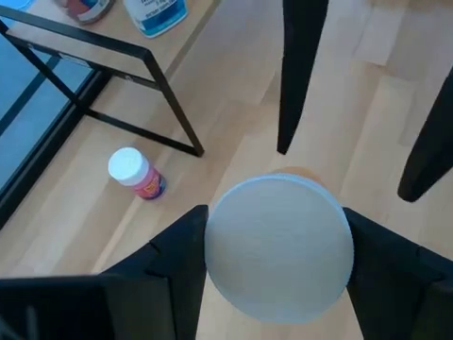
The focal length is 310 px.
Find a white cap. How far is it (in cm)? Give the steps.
Location: (128, 163)
Opposite edges: (113, 154), (142, 180)
Size in the image = √((142 - 113)² + (180 - 154)²) = 39 px
Real size ≈ 4.1 cm
Distance = focal length × real size / size in the image = 310 × 4.1 / 39 = 32.6 cm
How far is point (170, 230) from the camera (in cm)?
8.6
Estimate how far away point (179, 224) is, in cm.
9.1
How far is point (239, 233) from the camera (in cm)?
10.3
